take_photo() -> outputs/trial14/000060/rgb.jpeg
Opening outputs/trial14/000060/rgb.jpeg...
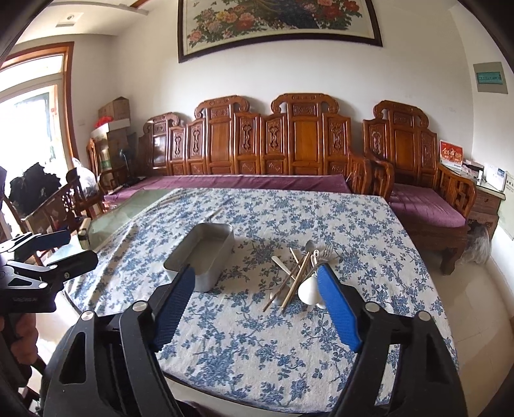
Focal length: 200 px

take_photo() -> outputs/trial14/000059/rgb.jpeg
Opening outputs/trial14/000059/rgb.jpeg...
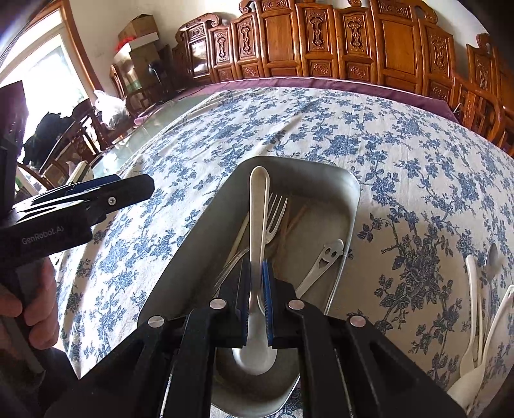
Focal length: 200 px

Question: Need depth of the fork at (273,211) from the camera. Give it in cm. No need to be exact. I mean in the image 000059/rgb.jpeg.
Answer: 21 centimetres

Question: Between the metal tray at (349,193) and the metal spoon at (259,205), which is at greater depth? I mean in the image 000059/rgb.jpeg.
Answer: the metal tray

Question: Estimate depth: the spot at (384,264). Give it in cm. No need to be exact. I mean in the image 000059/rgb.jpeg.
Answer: 15 centimetres

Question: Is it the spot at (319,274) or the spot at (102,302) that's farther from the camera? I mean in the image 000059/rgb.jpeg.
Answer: the spot at (102,302)

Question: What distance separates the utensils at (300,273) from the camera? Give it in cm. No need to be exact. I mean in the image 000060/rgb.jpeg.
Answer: 42 centimetres

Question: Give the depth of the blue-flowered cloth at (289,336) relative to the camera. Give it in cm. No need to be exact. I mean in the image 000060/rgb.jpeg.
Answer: 30 centimetres

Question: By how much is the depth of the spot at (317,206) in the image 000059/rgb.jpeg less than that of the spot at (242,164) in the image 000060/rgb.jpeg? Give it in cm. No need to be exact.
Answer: 136 centimetres

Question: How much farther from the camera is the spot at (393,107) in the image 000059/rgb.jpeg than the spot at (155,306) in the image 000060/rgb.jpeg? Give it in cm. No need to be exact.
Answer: 25 centimetres

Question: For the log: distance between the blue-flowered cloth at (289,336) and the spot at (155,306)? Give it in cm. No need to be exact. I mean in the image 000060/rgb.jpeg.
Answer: 29 centimetres

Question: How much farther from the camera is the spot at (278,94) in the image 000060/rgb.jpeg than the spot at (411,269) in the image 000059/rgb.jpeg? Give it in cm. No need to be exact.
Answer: 120 centimetres

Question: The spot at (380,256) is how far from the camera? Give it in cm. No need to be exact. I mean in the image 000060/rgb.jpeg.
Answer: 45 centimetres

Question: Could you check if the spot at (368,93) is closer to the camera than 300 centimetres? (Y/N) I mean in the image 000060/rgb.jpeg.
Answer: Y

